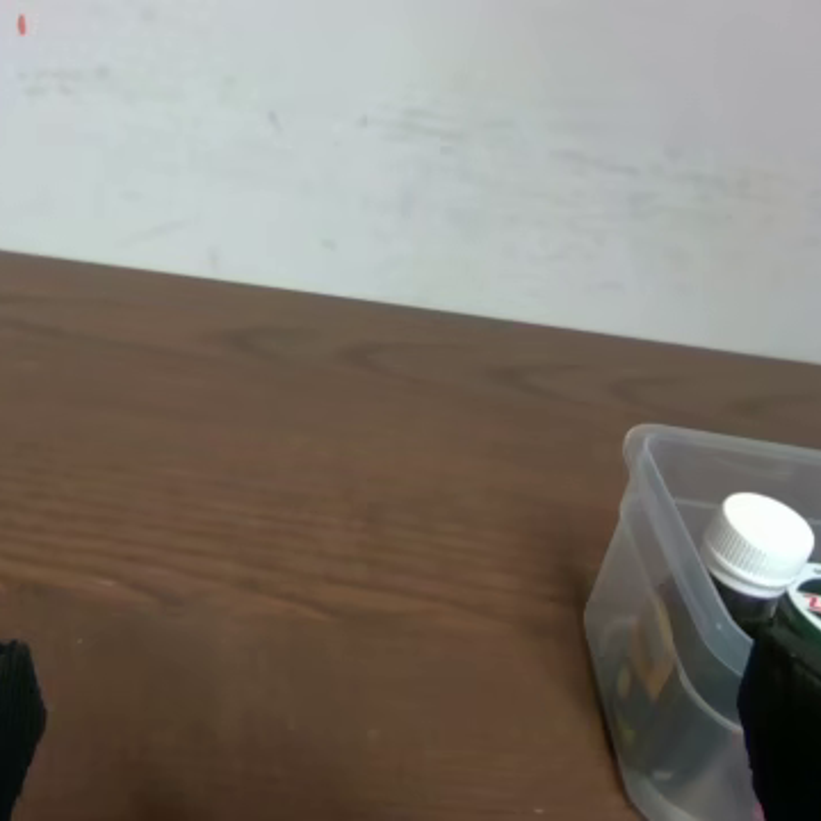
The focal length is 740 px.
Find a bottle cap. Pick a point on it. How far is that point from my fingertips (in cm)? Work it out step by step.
Where the fingertips would meet: at (364, 675), depth ≈ 9.5 cm
Bottle cap: at (760, 534), depth ≈ 23.1 cm
Ahead = object depth - fingertip depth = 23.1 - 9.5 = 13.6 cm
Right of the fingertips ≈ 12.3 cm
Down from the fingertips ≈ 0.5 cm
Straight-line distance = sqrt(ahead^2 + right^2 + down^2) = sqrt(13.6^2 + 12.3^2 + 0.5^2) = 18.3 cm
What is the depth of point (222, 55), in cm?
52.1
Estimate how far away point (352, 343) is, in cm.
55.3
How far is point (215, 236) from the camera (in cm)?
58.9
